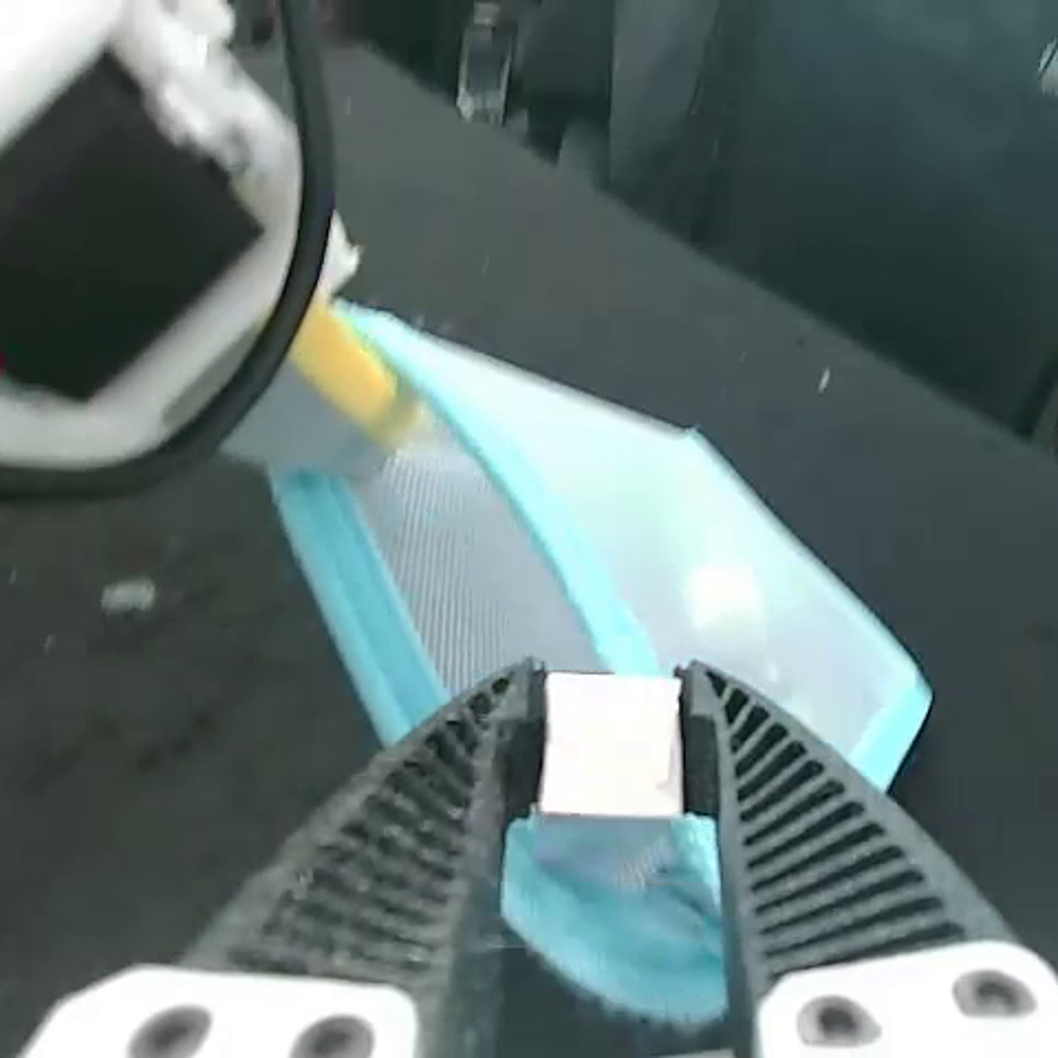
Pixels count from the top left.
To grasp the small pink block at [611, 750], the gripper must open about 17mm.
The camera's distance to the small pink block at [611, 750] comes out to 124mm.
